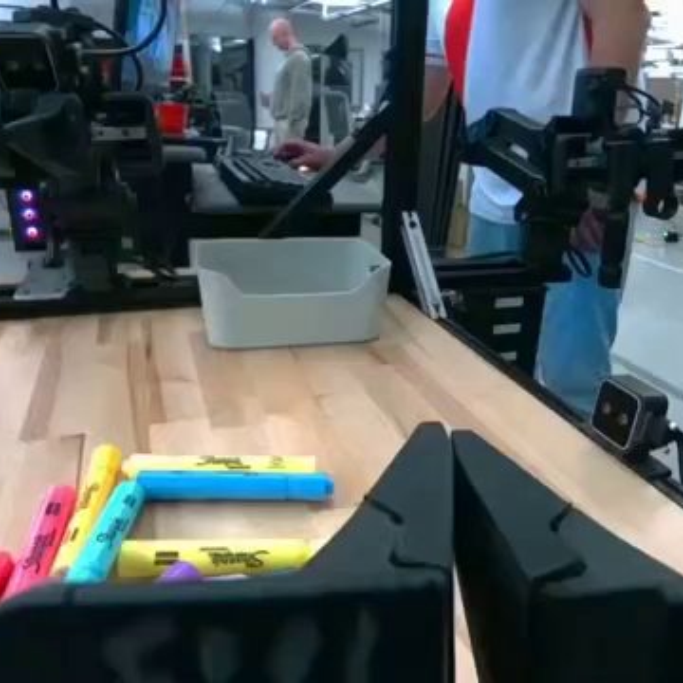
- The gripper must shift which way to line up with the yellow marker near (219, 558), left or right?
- Going by the photo, left.
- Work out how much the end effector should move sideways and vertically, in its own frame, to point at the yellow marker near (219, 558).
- It's 0.088 metres to the left and 0.120 metres down in the gripper's frame.
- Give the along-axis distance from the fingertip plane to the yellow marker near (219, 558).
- The yellow marker near (219, 558): 0.120 metres.
